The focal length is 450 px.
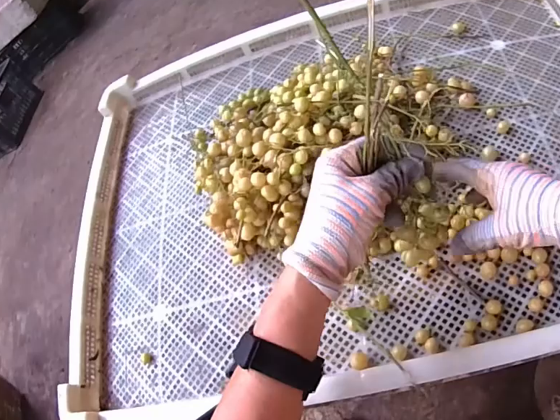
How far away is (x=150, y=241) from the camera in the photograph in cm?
61.9

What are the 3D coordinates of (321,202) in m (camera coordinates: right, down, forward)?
(0.028, -0.005, 0.310)

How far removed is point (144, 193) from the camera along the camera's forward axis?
0.668 metres

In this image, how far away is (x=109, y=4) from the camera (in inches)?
73.67

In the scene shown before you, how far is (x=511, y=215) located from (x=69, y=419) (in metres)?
0.524

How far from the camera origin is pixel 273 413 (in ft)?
0.893

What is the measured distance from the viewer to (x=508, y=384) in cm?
61.8

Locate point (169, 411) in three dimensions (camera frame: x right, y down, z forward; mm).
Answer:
(-142, 226, 475)

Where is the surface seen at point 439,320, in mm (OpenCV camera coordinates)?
(158, 110, 415)

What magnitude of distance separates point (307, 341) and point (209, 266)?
28.4 centimetres

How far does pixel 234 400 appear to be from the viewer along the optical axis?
0.273m

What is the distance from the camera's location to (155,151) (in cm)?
70.1

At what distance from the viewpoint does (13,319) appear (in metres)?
1.134

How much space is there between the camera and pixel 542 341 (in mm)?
341
